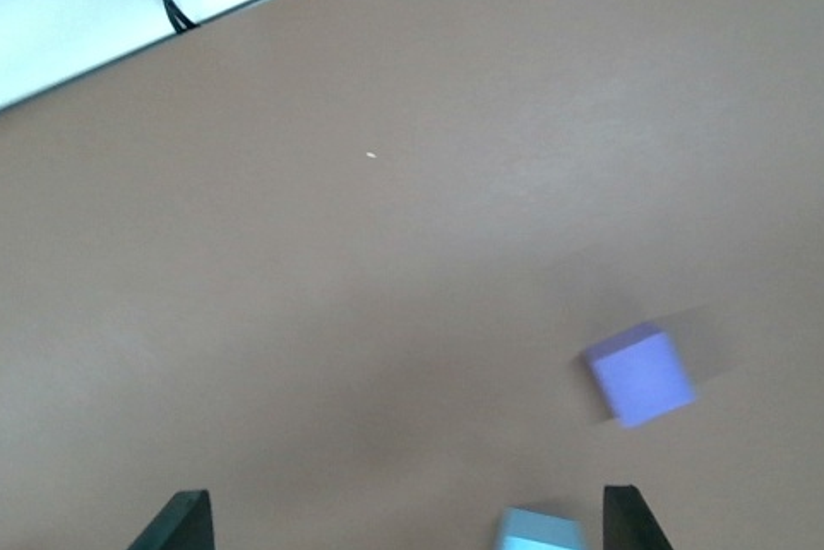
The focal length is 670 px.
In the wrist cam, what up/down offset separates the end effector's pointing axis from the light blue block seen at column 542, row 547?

Offset is 22 cm down.

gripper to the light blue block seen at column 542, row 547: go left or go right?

I'd say right.

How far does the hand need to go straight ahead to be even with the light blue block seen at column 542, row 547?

35 cm ahead.

